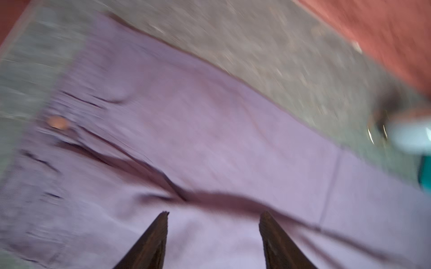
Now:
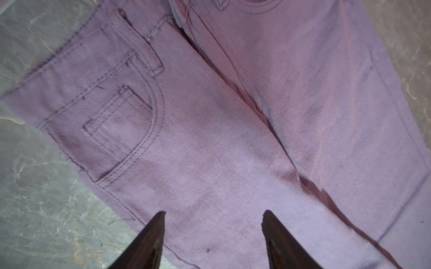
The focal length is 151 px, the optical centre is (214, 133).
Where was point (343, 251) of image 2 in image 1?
hidden
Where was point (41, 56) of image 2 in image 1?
out of view
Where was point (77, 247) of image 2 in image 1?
out of view
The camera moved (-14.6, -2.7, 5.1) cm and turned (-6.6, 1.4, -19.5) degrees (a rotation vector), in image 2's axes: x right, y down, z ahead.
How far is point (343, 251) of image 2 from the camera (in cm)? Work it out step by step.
In image 1: hidden, so can't triangulate
Estimated depth ~ 22.4 cm
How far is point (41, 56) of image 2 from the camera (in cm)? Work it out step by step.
In image 1: out of view, so can't triangulate
Estimated depth ~ 13.3 cm
